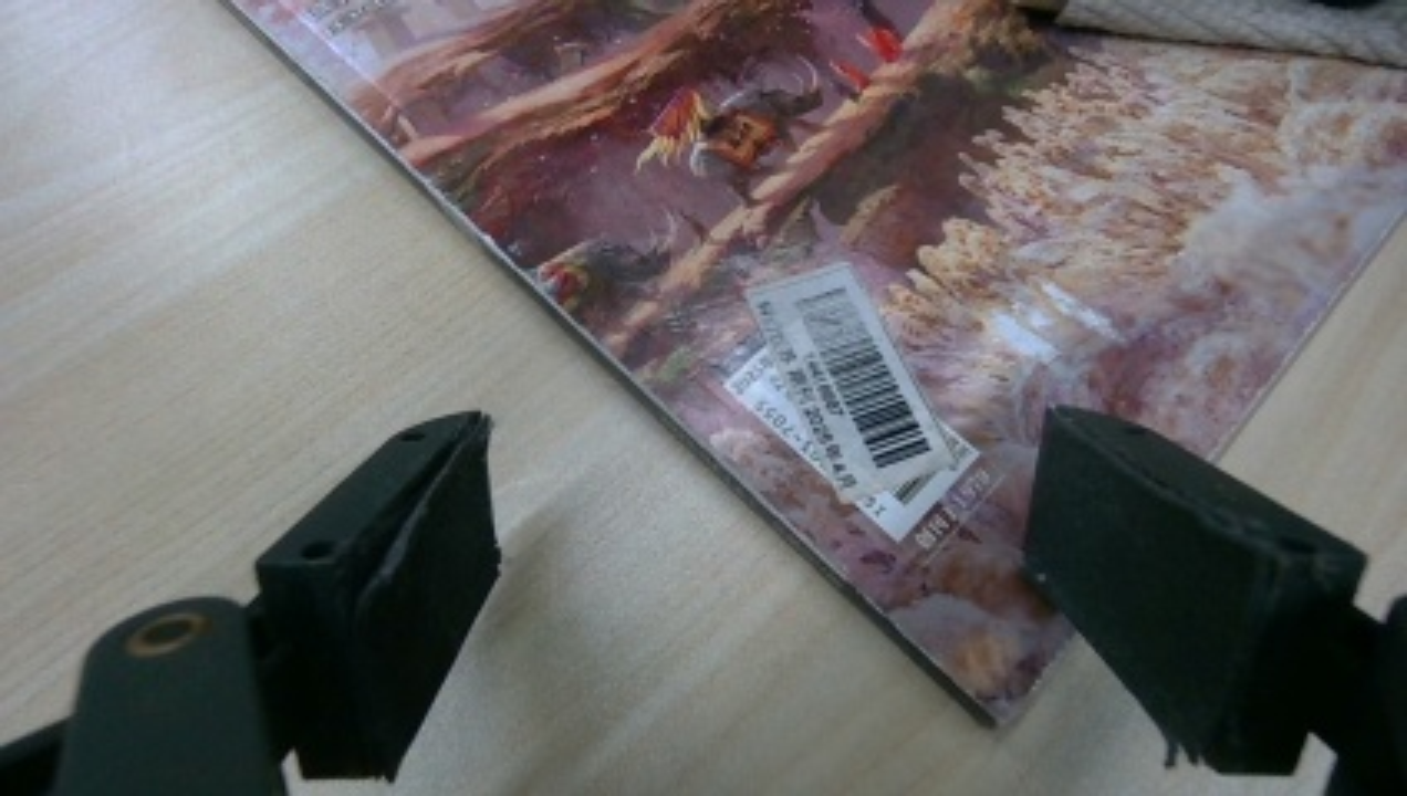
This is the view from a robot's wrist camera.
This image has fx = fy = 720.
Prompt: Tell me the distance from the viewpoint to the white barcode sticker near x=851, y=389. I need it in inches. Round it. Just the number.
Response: 5

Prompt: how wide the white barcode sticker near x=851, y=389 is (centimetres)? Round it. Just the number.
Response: 2

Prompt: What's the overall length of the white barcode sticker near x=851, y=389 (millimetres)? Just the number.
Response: 39

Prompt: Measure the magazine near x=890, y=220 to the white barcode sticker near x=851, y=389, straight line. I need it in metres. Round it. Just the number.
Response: 0.04

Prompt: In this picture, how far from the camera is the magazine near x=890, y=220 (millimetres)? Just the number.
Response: 129

